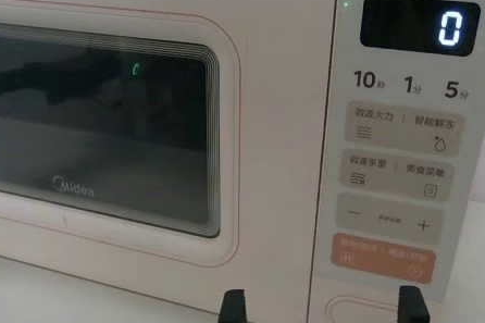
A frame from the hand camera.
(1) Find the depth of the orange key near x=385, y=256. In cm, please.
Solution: Maybe 24.8 cm.
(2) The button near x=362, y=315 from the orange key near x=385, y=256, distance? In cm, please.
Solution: approx 4.7 cm
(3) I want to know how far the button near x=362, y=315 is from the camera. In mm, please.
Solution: Approximately 267 mm.
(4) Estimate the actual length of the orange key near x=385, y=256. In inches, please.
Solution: I'd say 2.3 in.
